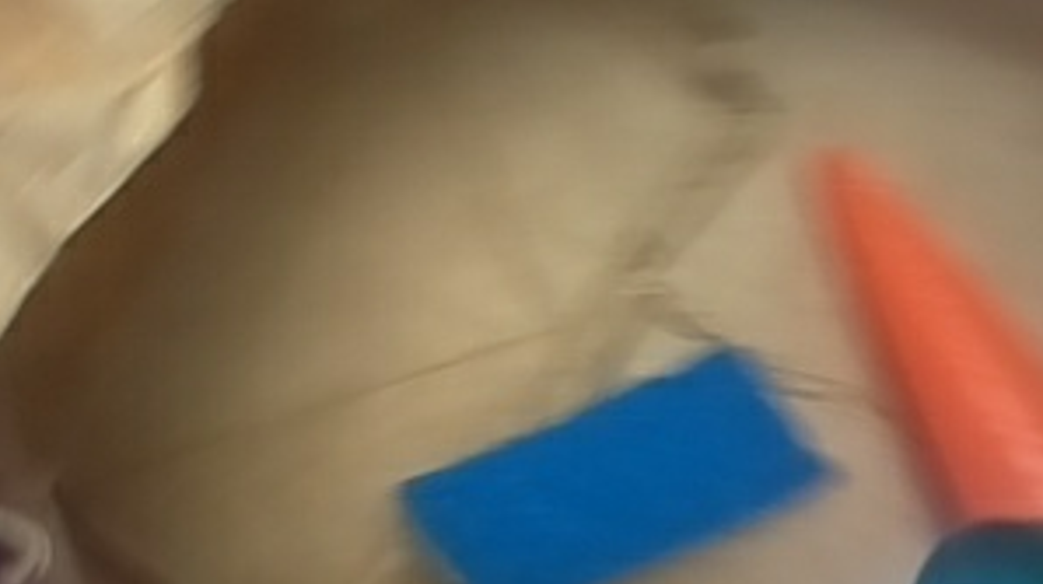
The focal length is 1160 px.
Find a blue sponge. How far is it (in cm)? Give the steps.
Pixel: (554, 515)
Edge pixels: (585, 411), (651, 565)
Apparent size = sqrt((651 - 585)^2 + (565 - 411)^2) = 168 px
Actual size: about 2.6 cm
Depth = focal length * actual size / apparent size = 1160 * 2.6 / 168 = 18.0 cm
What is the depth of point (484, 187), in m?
0.223
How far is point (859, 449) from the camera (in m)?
0.205
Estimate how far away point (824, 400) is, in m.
0.207
